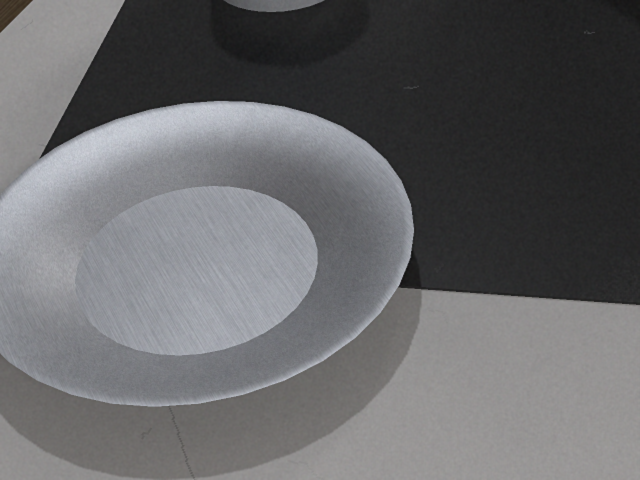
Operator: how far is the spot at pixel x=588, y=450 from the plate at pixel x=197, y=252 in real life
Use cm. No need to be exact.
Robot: 15 cm
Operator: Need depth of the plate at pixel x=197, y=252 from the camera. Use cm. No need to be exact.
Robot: 42 cm
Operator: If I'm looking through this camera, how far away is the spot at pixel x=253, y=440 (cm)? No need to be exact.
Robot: 36 cm
